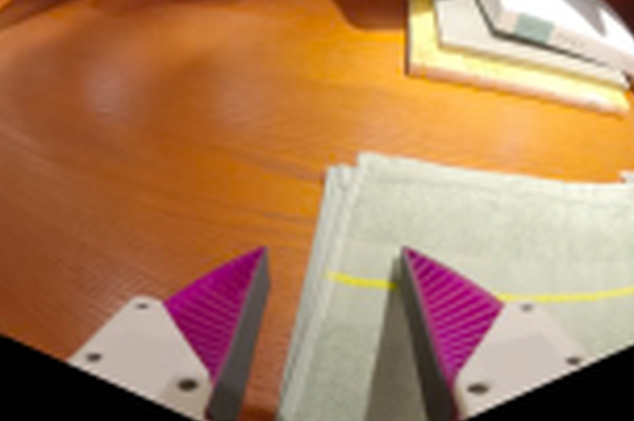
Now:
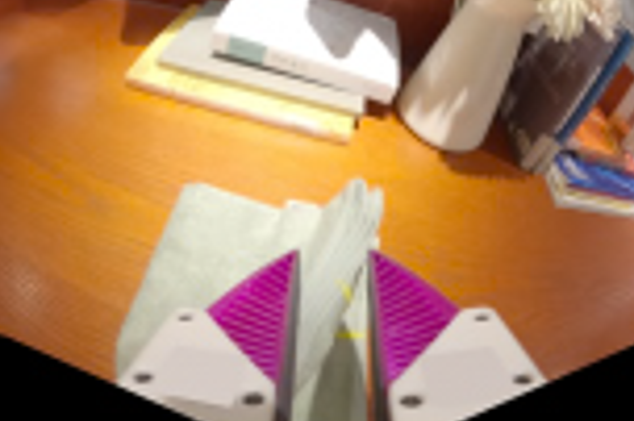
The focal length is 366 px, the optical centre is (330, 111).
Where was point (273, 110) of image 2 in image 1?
[569, 89]
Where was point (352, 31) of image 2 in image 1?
[592, 9]
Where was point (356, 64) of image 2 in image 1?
[616, 41]
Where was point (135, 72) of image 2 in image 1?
[418, 57]
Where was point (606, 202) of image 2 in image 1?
out of view
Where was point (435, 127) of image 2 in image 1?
out of view
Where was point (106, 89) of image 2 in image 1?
[382, 81]
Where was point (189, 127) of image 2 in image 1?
[508, 114]
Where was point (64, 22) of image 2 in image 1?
[252, 11]
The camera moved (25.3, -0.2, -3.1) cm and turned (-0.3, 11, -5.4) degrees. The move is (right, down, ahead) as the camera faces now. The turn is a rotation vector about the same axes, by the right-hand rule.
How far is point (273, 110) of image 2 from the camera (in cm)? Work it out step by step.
Match in image 1: (569, 89)
Lens distortion: too large to triangulate
Estimated depth ~ 40.2 cm
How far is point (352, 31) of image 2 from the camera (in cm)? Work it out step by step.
Match in image 1: (592, 9)
Lens distortion: too large to triangulate
Estimated depth ~ 46.5 cm
